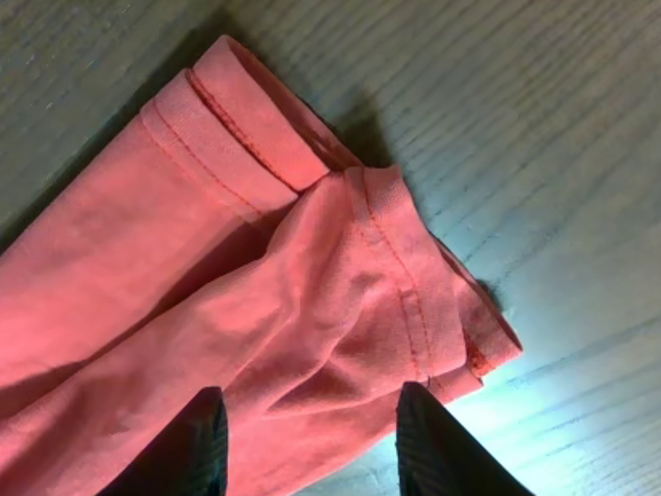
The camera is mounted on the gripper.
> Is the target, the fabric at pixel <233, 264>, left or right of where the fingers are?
Left, judging by the image.
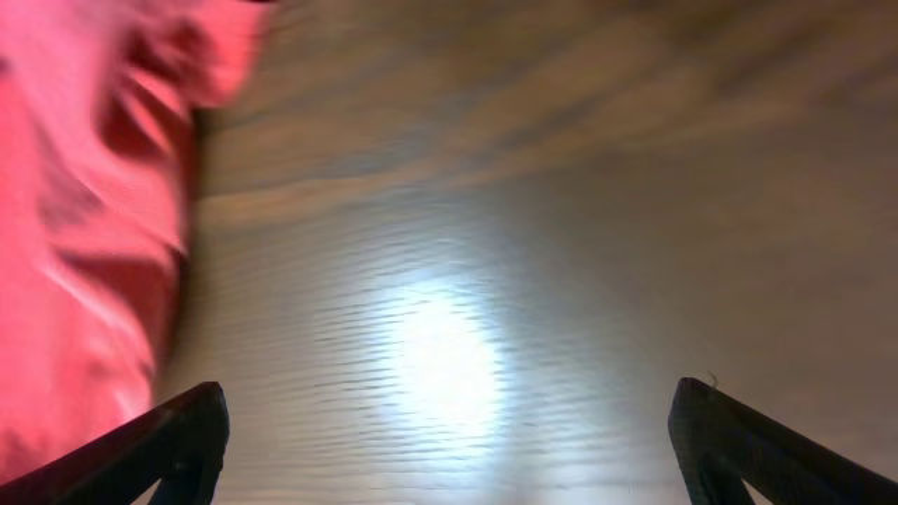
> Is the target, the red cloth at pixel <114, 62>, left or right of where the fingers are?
Left, judging by the image.
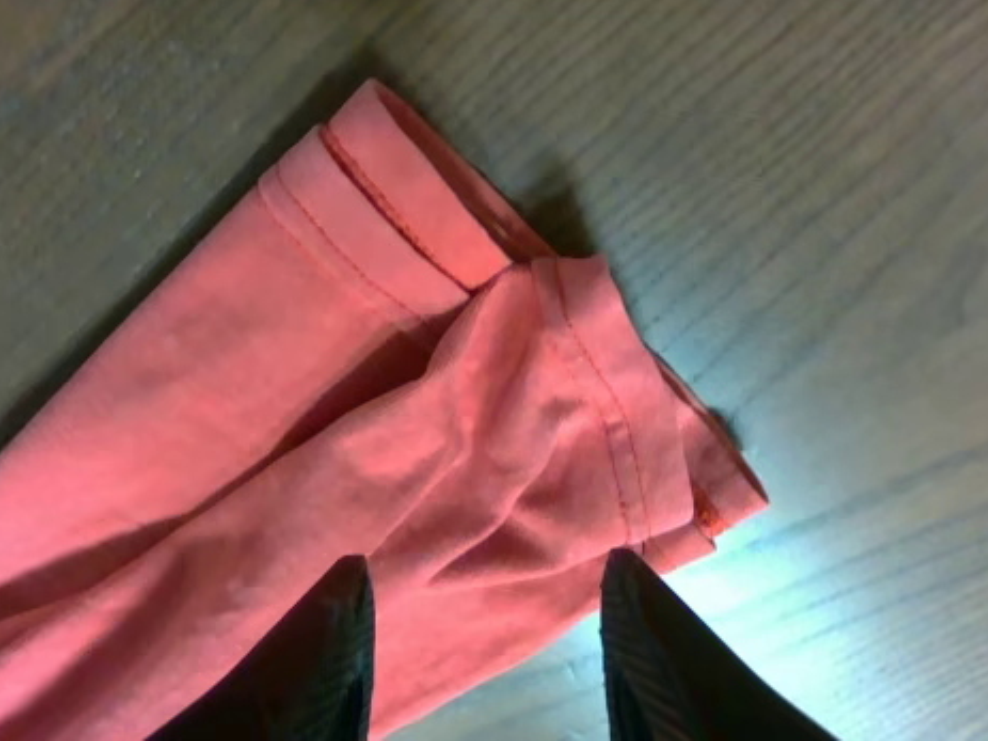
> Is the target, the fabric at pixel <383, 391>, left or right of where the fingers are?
Left, judging by the image.
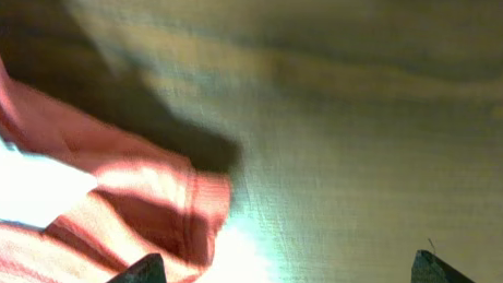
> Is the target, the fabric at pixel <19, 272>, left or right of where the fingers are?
Left, judging by the image.
